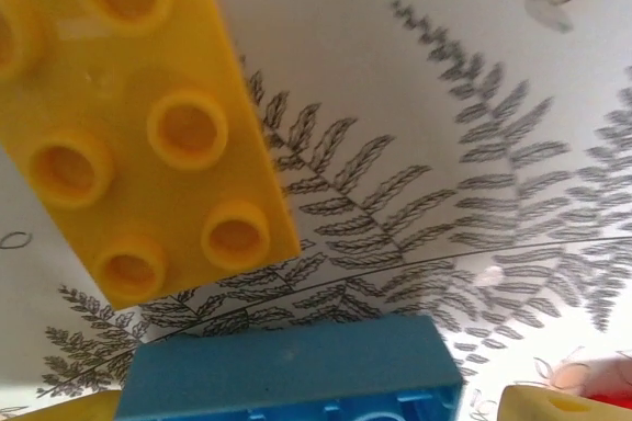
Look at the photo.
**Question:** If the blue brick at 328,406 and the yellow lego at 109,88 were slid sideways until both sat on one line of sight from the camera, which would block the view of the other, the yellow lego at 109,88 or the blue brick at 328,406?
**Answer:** the yellow lego

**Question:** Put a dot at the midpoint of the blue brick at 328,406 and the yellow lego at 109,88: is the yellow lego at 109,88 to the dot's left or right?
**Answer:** left

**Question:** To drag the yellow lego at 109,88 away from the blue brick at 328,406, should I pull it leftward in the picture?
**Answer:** yes

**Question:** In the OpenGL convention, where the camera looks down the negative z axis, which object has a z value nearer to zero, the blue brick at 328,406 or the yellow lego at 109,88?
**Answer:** the yellow lego

